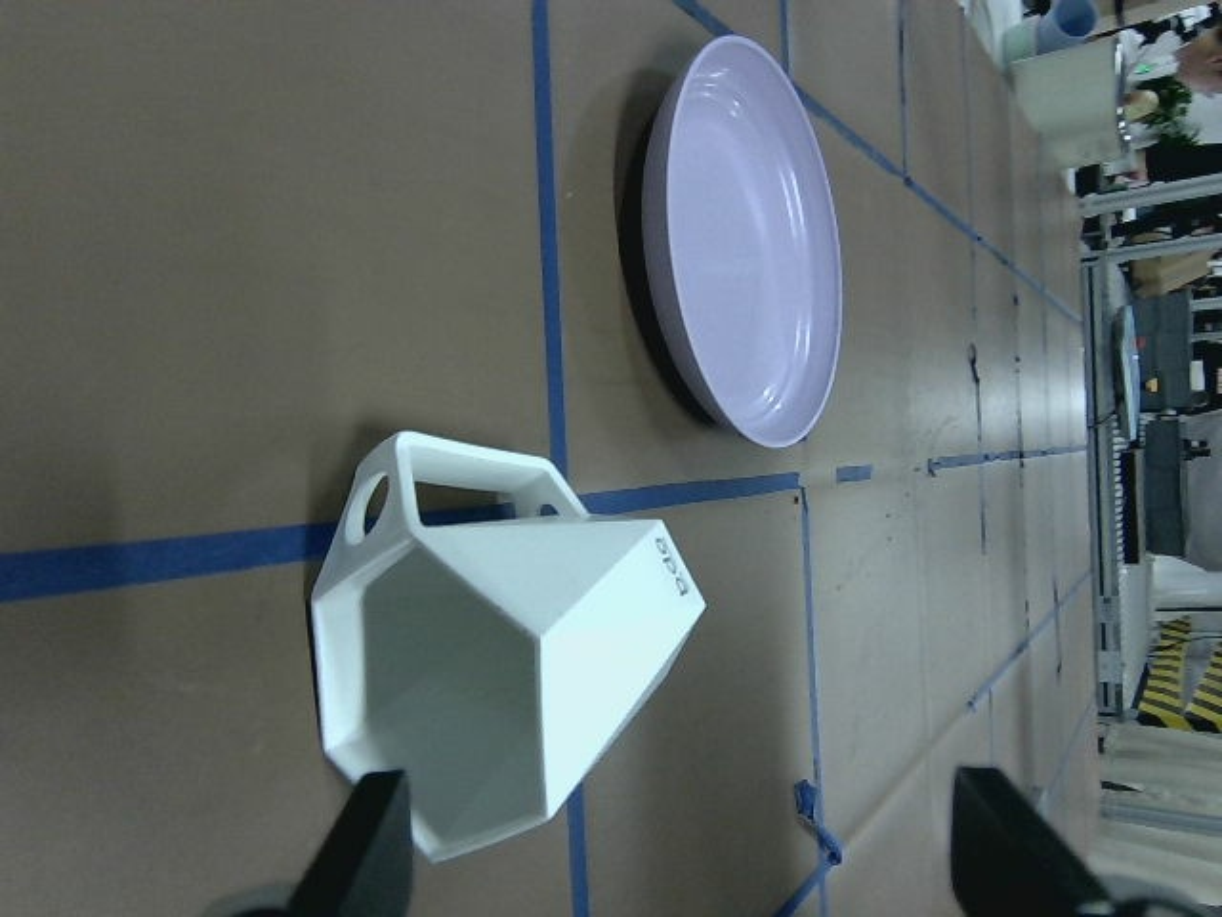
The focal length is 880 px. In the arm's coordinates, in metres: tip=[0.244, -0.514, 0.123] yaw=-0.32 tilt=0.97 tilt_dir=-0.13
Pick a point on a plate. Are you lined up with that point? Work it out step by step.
Plate: pixel (736, 205)
Going straight down, the gripper lands at: (267, 695)
Gap right in the image: about 0.264 m
Gap up in the image: about 0.204 m
Image right, in the arm's axes = (cos(yaw), sin(yaw)) = (cos(-0.32), sin(-0.32)) = (0.949, -0.315)
Image up, in the arm's axes = (-sin(yaw), cos(yaw)) = (0.315, 0.949)
Move = gap right * image right + gap up * image up = 0.264 * (0.949, -0.315) + 0.204 * (0.315, 0.949) = (0.315, 0.110) m
Target = tip + move = (0.244, -0.514) + (0.315, 0.110) = (0.559, -0.404) m
Distance to move = sqrt(0.315^2 + 0.110^2) = 0.334 m
Lined up (within 0.02 m)? 0.334 >= 0.02, so no
